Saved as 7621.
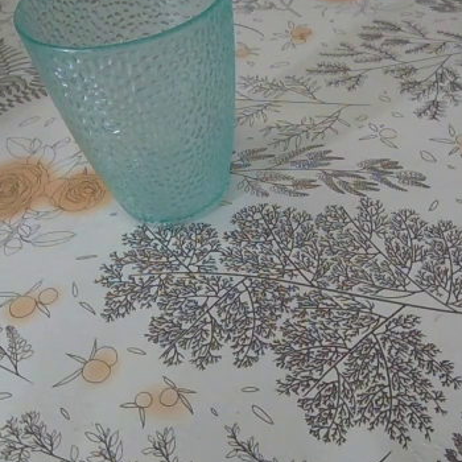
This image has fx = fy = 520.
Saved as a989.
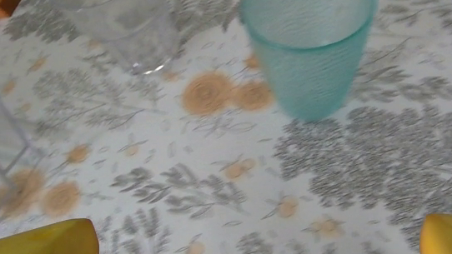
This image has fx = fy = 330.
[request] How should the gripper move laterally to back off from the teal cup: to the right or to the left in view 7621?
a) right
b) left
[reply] a) right
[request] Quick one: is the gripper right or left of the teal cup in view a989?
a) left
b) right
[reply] a) left
